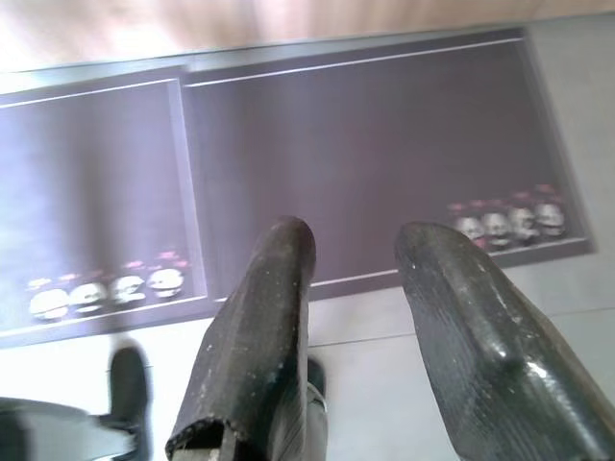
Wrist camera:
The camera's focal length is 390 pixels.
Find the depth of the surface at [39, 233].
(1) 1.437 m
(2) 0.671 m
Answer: 2
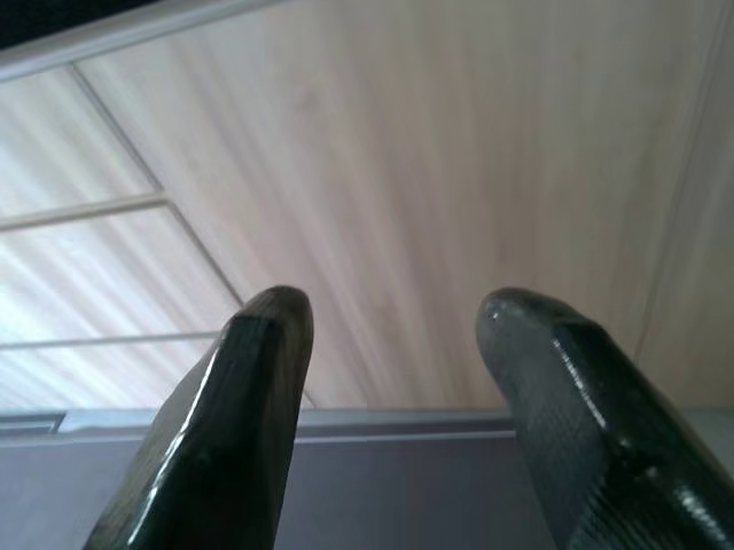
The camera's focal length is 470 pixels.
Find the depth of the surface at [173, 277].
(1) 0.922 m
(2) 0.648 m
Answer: 2
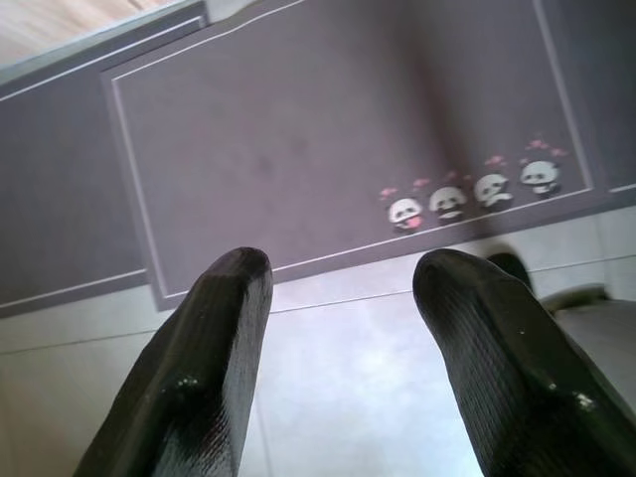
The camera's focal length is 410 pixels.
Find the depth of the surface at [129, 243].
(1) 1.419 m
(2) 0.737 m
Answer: 2
